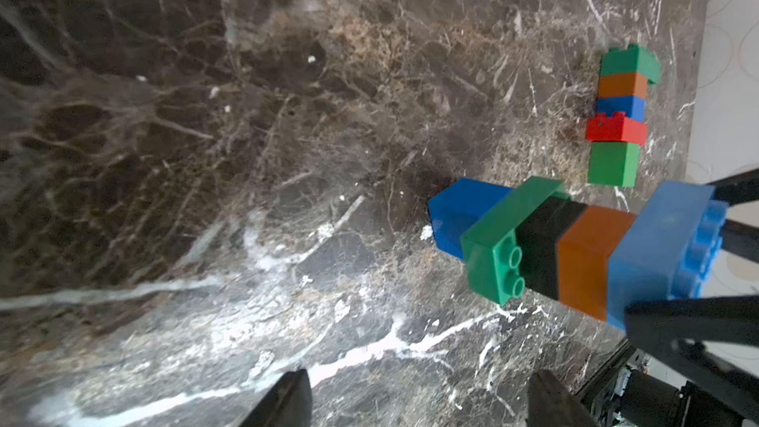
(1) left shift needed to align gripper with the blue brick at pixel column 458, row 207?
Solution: No
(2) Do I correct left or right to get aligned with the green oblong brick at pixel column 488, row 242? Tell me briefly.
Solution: Right, judging by the image.
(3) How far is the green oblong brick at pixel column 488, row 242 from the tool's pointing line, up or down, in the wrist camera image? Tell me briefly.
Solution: Around 6 mm up, I think.
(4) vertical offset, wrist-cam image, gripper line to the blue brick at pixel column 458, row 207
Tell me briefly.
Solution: Roughly 4 mm up.
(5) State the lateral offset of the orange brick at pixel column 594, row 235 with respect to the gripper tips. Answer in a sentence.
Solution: I'd say 71 mm to the right.
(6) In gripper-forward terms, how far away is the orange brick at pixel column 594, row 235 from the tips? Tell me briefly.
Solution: Something like 51 mm.
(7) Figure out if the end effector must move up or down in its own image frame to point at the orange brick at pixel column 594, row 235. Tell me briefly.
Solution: Up, in its own frame.
